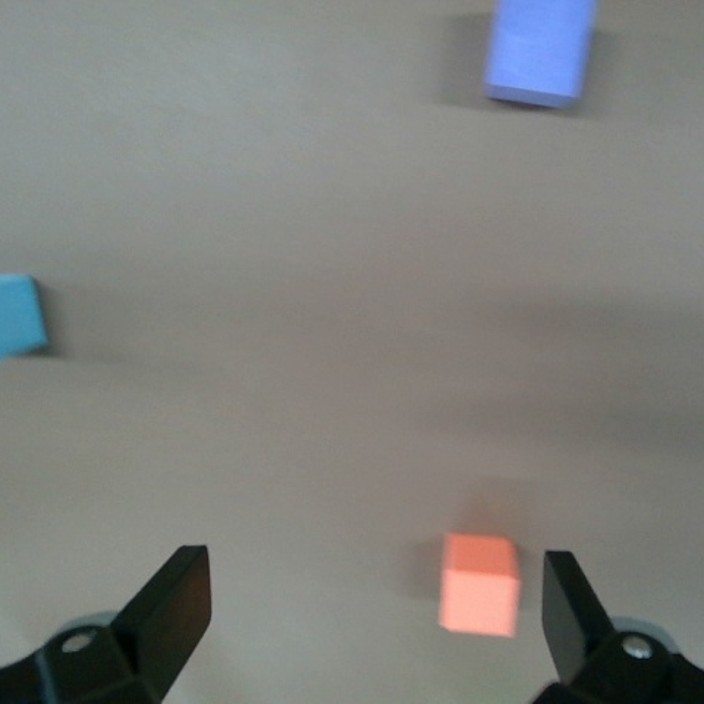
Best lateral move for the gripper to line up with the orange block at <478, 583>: right.
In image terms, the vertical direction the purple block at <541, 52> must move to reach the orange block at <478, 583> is down.
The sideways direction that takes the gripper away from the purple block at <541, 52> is left.
